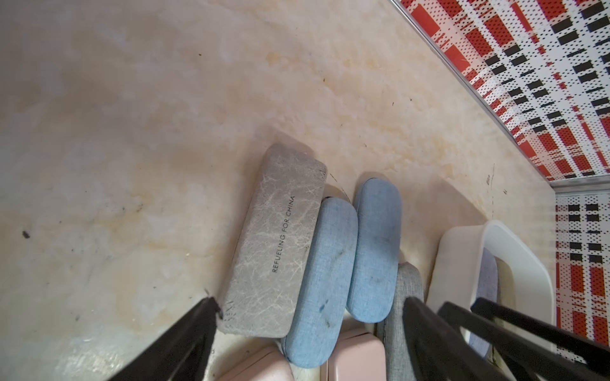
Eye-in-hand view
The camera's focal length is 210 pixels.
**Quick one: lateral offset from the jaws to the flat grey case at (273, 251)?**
left 29 millimetres

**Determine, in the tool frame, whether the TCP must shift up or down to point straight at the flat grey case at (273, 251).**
down

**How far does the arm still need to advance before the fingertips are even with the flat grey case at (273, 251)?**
83 millimetres

